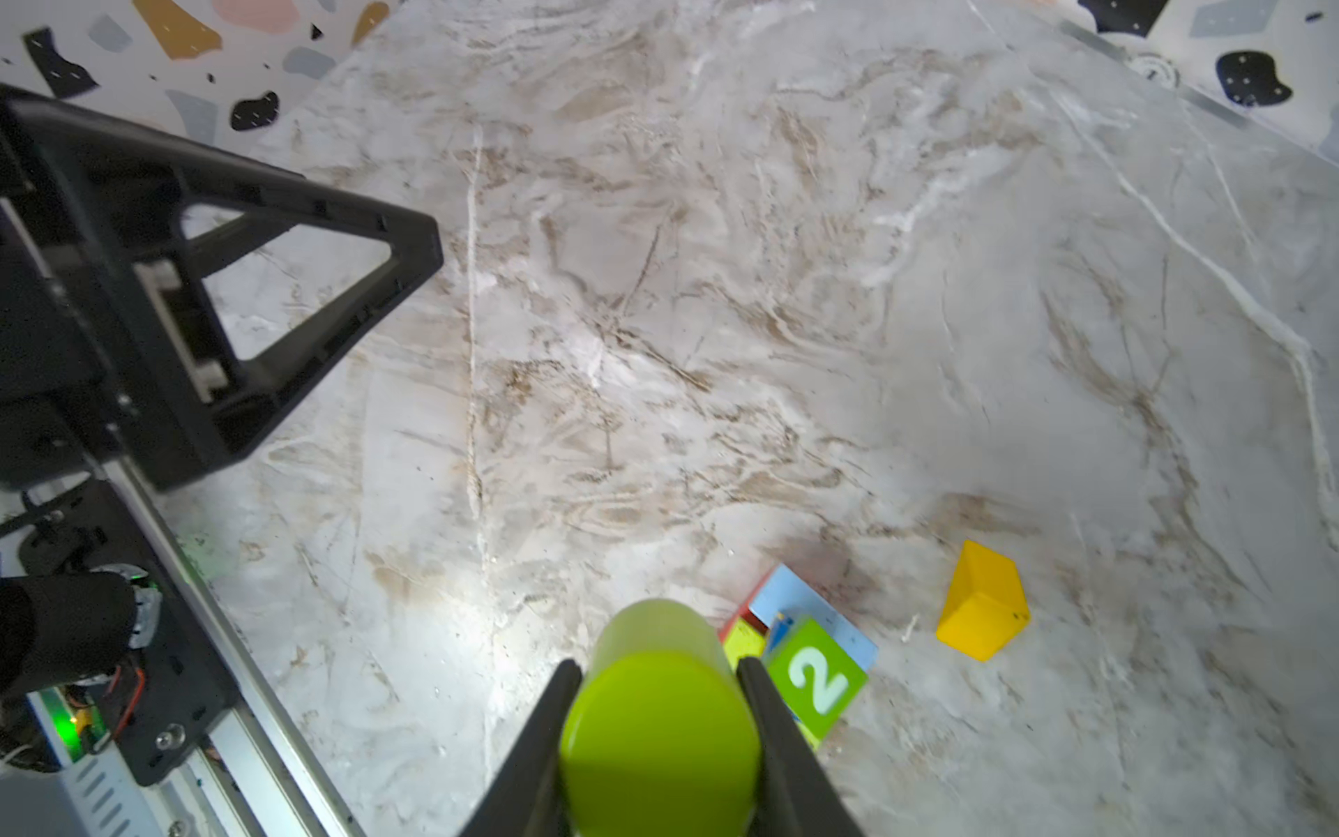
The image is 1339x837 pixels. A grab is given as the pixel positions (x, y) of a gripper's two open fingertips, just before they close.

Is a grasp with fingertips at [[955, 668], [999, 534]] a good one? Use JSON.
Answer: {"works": false, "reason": "slips"}

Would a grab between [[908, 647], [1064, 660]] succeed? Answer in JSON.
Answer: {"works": false, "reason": "slips"}

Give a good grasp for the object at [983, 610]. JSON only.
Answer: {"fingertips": [[914, 565], [1047, 636]]}

